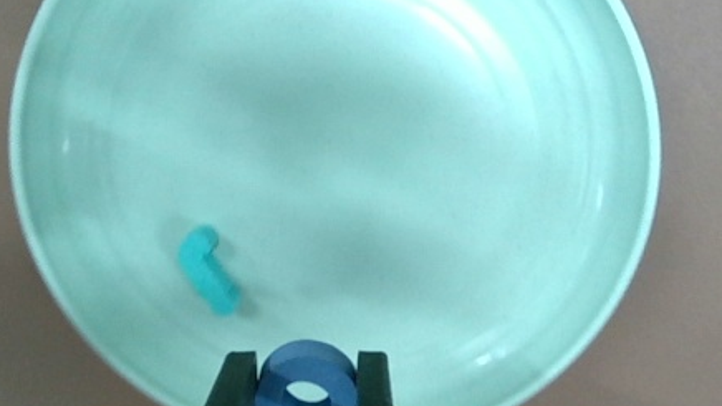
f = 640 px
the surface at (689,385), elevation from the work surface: 0.0 cm
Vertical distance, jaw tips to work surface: 7.2 cm
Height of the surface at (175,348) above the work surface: 1.7 cm
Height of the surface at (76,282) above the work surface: 2.2 cm
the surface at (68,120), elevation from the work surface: 1.7 cm
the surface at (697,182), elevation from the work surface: 0.0 cm
